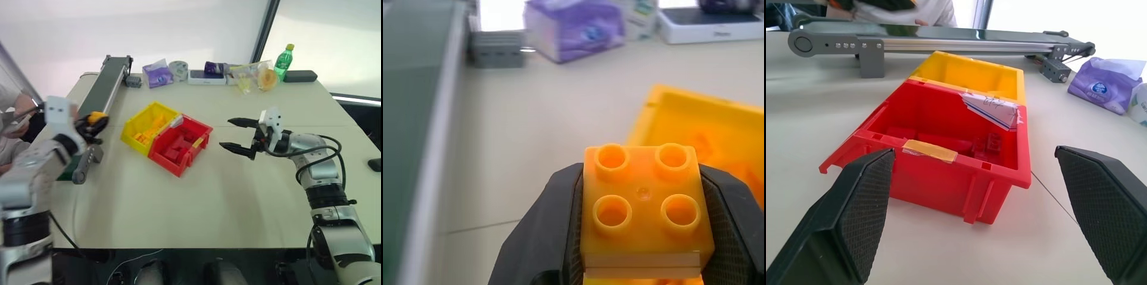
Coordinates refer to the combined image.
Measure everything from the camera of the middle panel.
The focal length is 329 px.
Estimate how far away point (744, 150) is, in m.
0.27
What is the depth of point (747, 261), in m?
0.06
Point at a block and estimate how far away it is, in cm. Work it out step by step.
Location: (643, 210)
Opposite edges: (647, 146), (647, 278)
Span in the image = 278 − 146 = 132 px
True span ≈ 3.6 cm
Depth = focal length × true span / span in the image = 329 × 3.6 / 132 = 9.0 cm
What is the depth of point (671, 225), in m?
0.08
